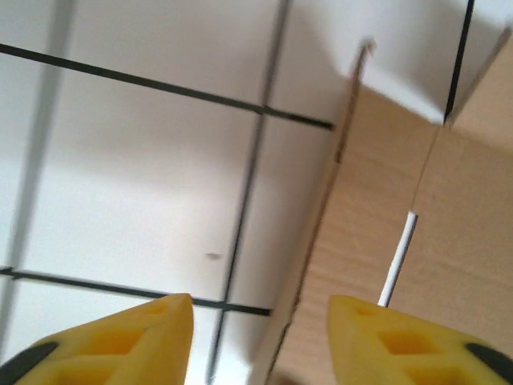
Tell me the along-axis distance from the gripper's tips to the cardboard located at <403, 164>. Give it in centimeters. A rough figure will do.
Still 9 cm.

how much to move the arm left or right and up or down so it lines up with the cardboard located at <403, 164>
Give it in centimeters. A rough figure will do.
8 cm to the right and 1 cm up to line up with the cardboard located at <403, 164>.

